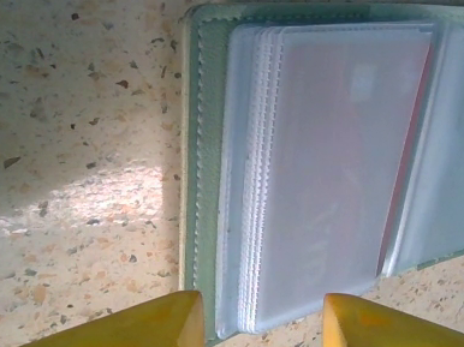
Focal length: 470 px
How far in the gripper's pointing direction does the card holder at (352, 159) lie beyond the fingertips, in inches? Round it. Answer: About 2 in.
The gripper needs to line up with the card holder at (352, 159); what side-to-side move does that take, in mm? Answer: Maybe 26 mm to the right.
